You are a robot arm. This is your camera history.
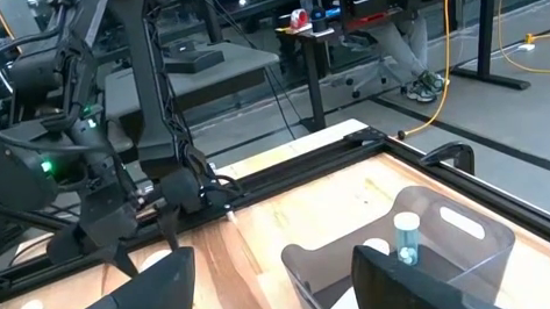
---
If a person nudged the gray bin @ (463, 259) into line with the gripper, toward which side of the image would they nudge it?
left
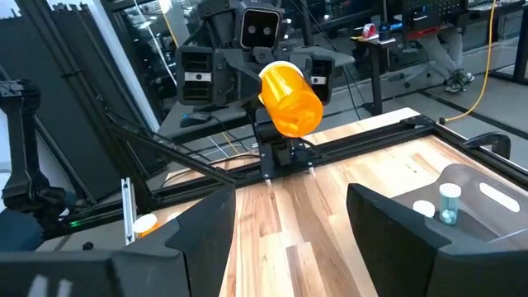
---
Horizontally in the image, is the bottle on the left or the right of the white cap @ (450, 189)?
left
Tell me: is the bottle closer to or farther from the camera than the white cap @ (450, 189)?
closer
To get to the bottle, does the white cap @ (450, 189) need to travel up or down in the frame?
up
